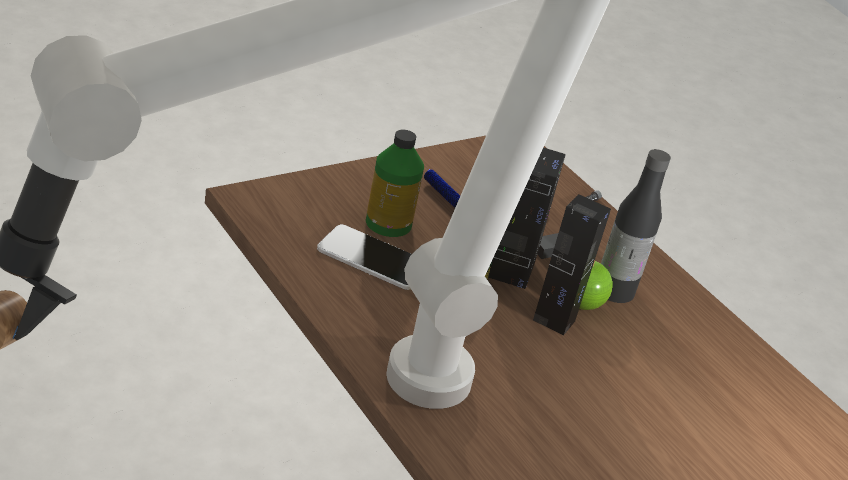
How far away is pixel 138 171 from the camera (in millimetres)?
3348

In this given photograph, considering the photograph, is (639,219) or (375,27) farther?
(639,219)

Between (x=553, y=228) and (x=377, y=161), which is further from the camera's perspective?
(x=553, y=228)

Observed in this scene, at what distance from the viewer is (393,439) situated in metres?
1.476

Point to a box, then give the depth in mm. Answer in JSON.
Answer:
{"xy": [571, 263], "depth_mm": 1614}

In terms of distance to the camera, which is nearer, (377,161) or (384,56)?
(377,161)

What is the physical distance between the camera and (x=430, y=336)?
4.843 feet

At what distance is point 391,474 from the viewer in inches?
103.01

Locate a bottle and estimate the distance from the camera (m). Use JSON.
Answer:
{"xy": [635, 229], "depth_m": 1.683}

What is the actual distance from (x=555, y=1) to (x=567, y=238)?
418 millimetres

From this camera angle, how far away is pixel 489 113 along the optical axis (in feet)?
12.934

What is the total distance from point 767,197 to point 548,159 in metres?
2.331

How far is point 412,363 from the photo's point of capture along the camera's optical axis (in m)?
1.517

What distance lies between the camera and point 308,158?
3547 millimetres

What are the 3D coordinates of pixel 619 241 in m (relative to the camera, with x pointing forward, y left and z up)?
(1.705, -0.270, -0.002)

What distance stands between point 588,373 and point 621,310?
15.8cm

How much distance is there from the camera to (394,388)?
152.0cm

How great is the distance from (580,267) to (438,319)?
269mm

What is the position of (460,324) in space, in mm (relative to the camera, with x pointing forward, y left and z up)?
(1446, -43, -99)
